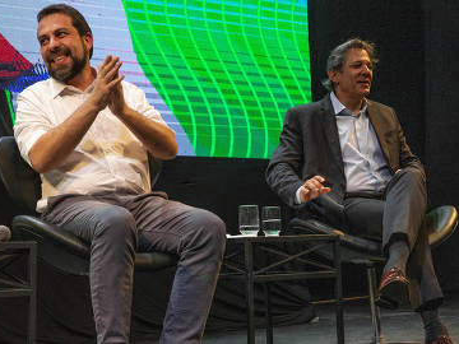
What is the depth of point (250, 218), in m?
2.79
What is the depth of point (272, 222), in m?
2.85
